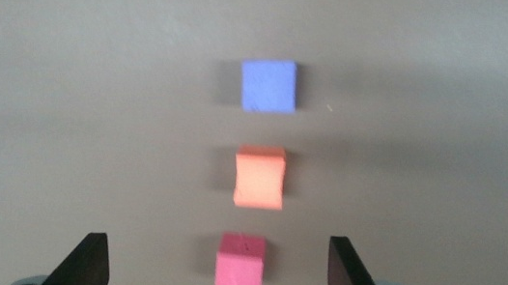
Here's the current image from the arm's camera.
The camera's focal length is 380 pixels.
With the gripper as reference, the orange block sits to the right.
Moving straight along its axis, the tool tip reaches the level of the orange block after 288 millimetres.
